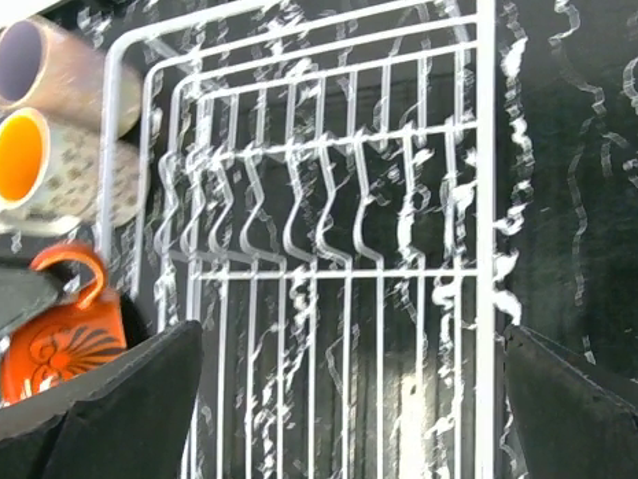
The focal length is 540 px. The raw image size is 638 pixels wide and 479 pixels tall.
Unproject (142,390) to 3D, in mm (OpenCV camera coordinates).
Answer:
(-36, 31, 109)

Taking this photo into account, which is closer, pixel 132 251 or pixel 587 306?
pixel 587 306

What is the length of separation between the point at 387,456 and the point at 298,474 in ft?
0.281

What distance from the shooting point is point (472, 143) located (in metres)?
0.411

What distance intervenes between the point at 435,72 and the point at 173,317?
0.337m

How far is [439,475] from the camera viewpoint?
38.8 cm

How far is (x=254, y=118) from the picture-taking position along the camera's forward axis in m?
0.522

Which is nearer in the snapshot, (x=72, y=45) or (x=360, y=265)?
(x=360, y=265)

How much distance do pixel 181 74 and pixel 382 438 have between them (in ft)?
1.358

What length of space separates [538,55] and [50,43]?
42.1cm

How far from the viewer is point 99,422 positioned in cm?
9.2

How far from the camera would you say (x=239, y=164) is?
525mm

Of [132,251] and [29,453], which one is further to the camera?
[132,251]

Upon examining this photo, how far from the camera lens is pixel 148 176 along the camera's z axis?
0.582 meters

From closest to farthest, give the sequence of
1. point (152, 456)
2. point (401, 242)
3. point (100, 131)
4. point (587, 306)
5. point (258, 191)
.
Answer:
point (152, 456), point (587, 306), point (401, 242), point (258, 191), point (100, 131)

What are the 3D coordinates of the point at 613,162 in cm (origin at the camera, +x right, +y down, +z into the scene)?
(20.3, -5.3, 35.8)

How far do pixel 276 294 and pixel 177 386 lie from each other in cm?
35.2

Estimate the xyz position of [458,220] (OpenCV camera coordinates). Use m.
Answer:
(0.108, -0.015, 0.408)

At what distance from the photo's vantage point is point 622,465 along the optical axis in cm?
7.9

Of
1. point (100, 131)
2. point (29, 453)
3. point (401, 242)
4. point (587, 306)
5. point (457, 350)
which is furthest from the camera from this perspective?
point (100, 131)

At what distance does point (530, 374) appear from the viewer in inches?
4.79

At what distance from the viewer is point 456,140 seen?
16.47 inches

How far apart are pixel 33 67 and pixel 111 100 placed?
14.1cm
